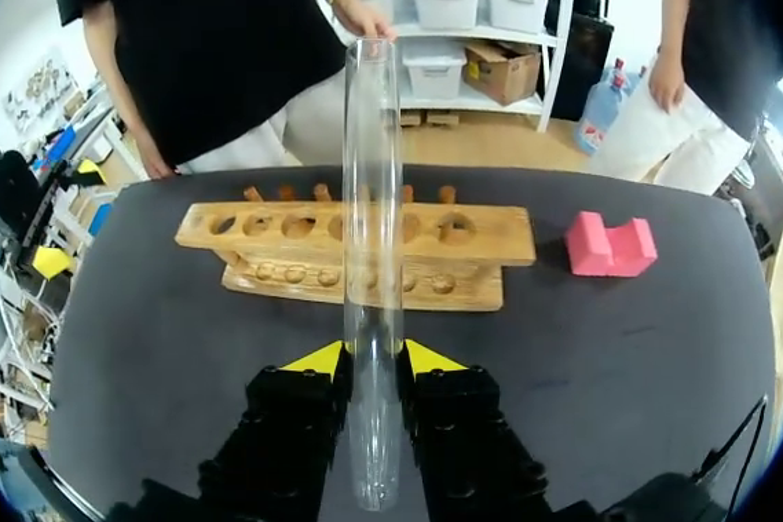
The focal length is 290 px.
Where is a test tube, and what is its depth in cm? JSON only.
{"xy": [373, 193], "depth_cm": 10.2}
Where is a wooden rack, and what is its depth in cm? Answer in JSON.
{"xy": [490, 238], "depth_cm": 14.8}
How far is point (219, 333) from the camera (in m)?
0.222
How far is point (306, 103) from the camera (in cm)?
42.6
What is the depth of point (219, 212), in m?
0.186
